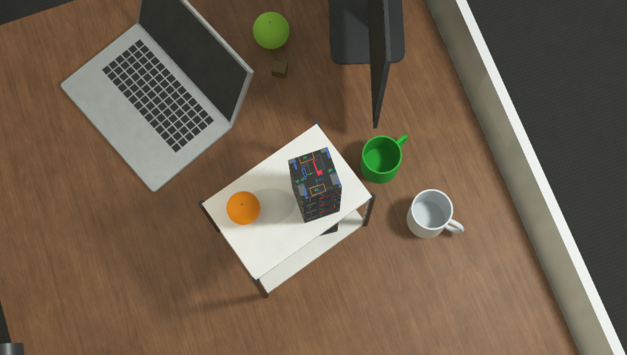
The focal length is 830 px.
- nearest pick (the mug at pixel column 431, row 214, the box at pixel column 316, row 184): the box
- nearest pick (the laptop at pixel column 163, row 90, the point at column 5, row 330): the laptop at pixel column 163, row 90
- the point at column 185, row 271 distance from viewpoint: 1.77 metres
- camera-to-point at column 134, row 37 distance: 1.89 metres
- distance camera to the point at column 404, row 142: 1.80 metres
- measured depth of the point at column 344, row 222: 1.78 metres
